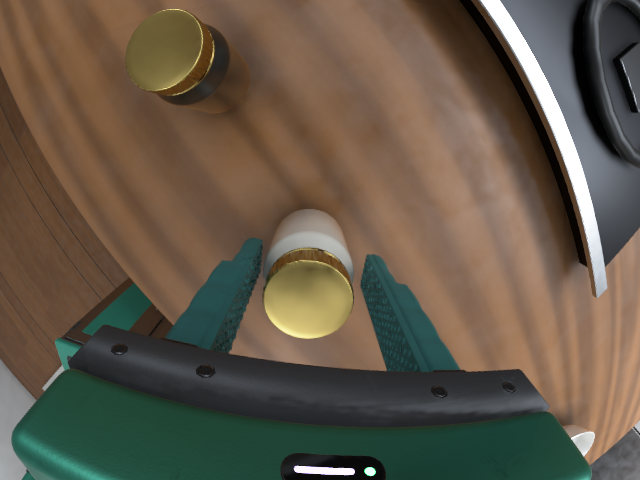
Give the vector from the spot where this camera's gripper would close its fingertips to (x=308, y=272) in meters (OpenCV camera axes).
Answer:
(-0.001, 0.000, -0.056)

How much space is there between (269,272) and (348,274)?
0.141 ft

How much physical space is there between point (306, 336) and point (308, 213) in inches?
3.70

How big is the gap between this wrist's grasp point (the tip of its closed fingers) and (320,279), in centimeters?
5.5

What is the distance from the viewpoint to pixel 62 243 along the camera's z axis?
1209 millimetres

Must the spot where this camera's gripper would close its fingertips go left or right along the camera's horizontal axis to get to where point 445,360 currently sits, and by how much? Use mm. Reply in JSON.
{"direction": "right", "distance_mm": 50}

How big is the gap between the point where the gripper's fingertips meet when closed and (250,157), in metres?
0.096

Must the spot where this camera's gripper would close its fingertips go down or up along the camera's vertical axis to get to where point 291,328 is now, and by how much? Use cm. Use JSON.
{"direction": "down", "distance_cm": 3.2}

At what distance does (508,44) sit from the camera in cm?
16.7

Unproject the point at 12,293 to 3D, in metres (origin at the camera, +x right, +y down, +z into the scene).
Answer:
(-2.000, 0.348, 1.296)

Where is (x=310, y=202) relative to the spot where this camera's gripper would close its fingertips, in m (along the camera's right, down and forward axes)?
(-0.003, -0.045, 0.035)

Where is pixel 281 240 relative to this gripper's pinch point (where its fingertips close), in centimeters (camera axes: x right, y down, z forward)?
(-1.8, -1.5, -2.6)

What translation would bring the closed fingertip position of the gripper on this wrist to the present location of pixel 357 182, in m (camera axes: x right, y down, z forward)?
(0.034, -0.060, 0.031)

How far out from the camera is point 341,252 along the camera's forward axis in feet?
0.591

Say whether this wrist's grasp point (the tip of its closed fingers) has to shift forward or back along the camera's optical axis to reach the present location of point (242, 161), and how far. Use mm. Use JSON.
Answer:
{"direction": "forward", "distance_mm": 23}

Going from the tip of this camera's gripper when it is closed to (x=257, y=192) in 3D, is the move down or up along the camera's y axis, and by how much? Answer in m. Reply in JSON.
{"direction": "up", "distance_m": 0.053}

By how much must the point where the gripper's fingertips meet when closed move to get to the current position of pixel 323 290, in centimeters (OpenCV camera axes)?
(0.7, 1.0, -5.2)

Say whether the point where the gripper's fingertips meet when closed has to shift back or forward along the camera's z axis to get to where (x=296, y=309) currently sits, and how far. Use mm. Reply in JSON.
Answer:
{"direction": "back", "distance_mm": 49}

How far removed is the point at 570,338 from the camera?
0.998 ft

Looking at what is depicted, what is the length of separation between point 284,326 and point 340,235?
0.244 feet
